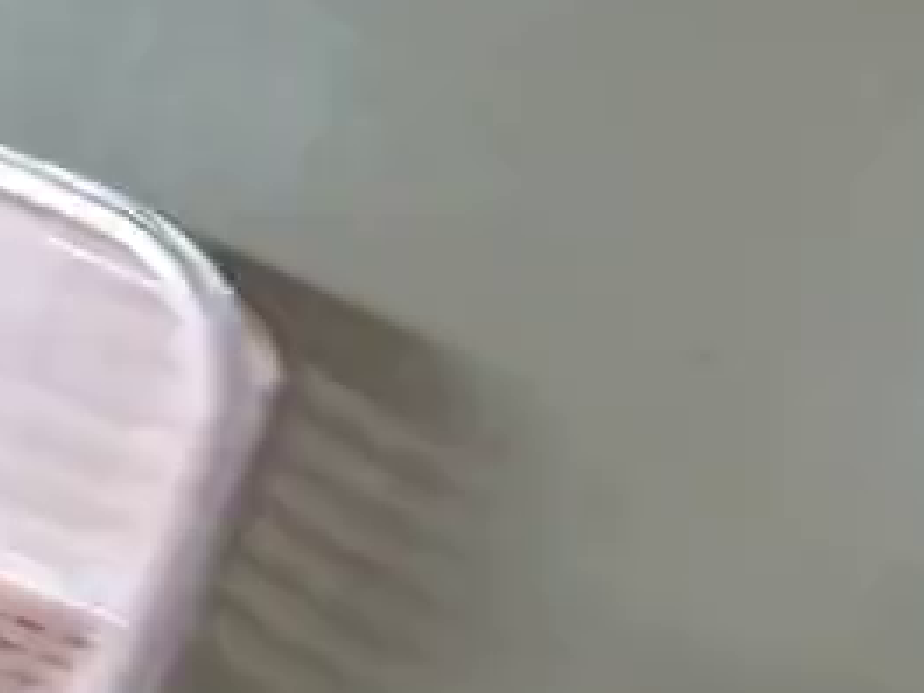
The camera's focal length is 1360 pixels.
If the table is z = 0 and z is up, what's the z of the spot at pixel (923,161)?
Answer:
About 0.0cm.
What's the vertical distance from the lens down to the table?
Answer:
About 56.9cm.
